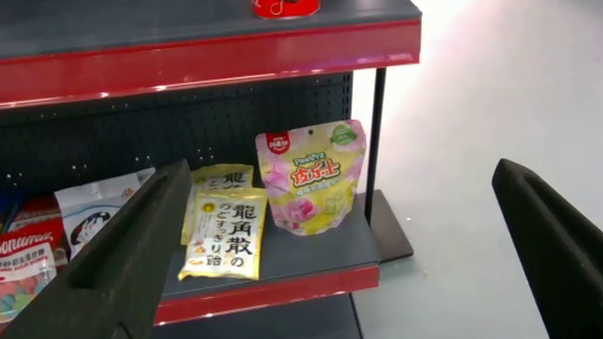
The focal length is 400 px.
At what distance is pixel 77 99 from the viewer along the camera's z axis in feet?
1.150

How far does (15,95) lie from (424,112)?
5.564 ft

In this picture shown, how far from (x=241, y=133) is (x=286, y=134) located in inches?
8.41

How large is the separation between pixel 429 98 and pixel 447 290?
1001 mm

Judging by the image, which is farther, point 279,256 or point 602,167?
point 602,167

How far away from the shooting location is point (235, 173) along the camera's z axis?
811 millimetres

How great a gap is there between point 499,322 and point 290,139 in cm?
92.7

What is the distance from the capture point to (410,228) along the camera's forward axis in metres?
1.366

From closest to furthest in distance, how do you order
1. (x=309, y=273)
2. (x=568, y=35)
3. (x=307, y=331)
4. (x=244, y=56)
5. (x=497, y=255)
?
(x=244, y=56) → (x=309, y=273) → (x=307, y=331) → (x=497, y=255) → (x=568, y=35)

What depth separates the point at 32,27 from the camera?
0.378m

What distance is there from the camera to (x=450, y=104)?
1.862m

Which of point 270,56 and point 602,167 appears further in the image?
point 602,167

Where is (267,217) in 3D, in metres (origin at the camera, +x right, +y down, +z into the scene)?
(-0.061, 0.091, 0.746)

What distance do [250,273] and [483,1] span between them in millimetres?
2594

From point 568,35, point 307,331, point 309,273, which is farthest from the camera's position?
point 568,35

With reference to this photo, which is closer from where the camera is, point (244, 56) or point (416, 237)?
point (244, 56)

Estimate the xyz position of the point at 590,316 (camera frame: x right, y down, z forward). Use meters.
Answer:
(0.061, 0.031, 0.081)

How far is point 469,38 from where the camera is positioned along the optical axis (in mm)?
2253

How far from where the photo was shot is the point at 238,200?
0.749m

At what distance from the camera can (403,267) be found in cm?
125.5

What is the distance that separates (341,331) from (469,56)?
1718mm

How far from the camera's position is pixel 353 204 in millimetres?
761

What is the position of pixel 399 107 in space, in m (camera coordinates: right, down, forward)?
(0.456, -0.282, 1.849)
